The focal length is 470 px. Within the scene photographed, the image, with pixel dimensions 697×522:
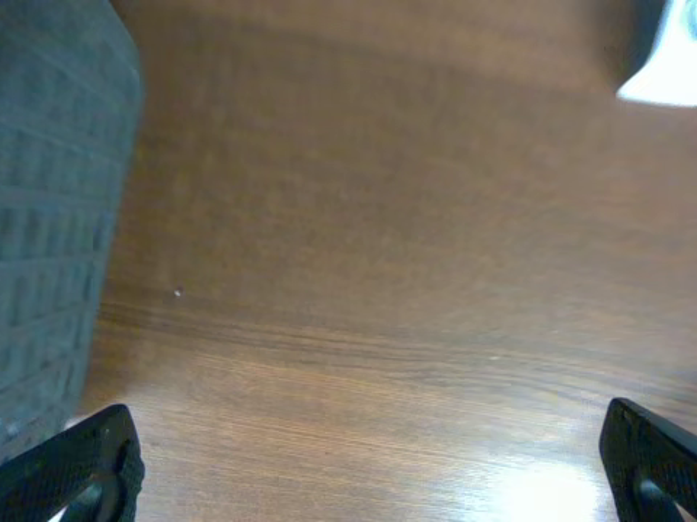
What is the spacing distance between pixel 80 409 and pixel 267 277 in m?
0.190

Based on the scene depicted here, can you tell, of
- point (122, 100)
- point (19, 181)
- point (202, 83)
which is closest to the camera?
point (19, 181)

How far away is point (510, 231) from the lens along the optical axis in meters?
0.401

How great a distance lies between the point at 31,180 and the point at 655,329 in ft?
1.572

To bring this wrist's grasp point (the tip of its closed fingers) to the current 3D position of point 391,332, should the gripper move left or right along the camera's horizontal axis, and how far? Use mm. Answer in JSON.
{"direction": "right", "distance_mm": 33}

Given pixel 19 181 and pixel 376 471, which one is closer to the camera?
pixel 19 181

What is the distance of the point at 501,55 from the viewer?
395 millimetres

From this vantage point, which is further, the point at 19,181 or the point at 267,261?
the point at 267,261

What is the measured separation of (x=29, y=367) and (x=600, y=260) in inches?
17.13

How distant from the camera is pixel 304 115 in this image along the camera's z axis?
39.4 cm

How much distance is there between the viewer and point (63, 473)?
0.077 meters

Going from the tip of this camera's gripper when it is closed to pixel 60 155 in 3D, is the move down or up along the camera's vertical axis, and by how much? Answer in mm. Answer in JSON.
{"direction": "up", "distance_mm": 94}

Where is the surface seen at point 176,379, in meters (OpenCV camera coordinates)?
(-0.143, 0.099, 0.402)

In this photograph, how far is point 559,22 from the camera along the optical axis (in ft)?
1.293

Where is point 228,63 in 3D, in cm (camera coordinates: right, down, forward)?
(-9.7, -16.2, 39.1)

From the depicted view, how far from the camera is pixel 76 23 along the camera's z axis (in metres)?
0.264

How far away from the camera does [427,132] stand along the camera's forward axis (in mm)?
396

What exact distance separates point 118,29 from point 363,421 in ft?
1.145

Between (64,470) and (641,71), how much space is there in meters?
0.436

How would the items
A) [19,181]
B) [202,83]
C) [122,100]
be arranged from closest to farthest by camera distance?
[19,181] < [122,100] < [202,83]

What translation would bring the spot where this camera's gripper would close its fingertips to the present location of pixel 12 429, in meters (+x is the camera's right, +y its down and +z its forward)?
(-0.203, 0.066, 0.192)

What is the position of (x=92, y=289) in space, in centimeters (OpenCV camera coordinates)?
(-19.8, 2.2, 37.5)

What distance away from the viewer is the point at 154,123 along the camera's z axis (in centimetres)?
39.3

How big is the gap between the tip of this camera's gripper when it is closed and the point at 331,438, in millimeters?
334

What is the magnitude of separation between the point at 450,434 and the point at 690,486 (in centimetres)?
36.6

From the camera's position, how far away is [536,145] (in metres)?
0.398
